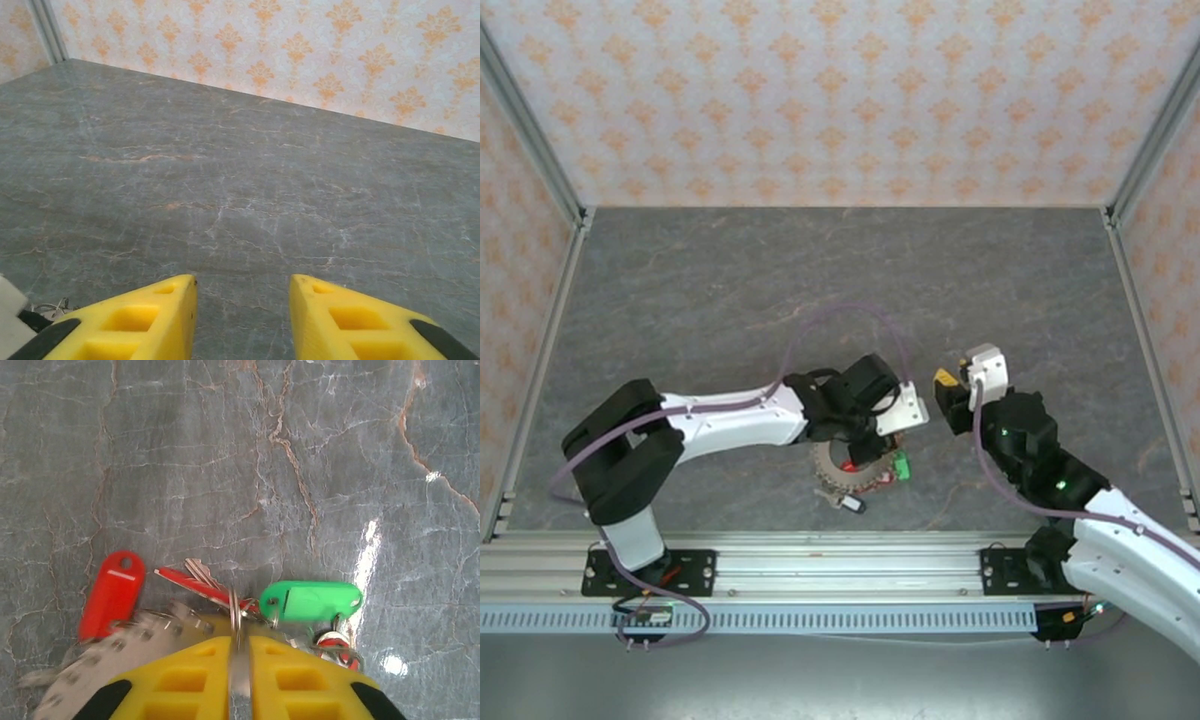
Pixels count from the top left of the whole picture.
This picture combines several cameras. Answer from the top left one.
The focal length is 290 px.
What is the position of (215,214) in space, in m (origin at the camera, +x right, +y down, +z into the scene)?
(-0.033, 0.045, 0.357)

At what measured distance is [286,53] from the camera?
56.1cm

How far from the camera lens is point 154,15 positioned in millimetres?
625

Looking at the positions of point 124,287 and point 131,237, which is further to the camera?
point 131,237

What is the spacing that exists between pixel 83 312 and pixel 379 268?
1.002 feet

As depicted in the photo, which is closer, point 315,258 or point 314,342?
point 314,342

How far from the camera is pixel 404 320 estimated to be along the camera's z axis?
6.3cm

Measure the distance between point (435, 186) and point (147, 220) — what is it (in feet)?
1.271

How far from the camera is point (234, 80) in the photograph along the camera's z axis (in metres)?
0.635

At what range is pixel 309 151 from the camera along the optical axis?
18.22 inches

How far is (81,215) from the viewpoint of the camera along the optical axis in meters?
0.351

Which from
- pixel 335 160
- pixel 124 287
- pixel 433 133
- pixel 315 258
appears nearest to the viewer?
pixel 124 287

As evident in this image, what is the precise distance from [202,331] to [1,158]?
40.3cm

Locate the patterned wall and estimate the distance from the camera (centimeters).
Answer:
[300, 45], 54.3 centimeters

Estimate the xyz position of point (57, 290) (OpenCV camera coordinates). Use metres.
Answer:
(-0.178, 0.108, 0.278)

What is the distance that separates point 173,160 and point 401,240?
31.9 cm

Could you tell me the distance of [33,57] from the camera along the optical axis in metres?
0.741

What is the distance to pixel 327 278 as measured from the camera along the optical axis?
295 millimetres
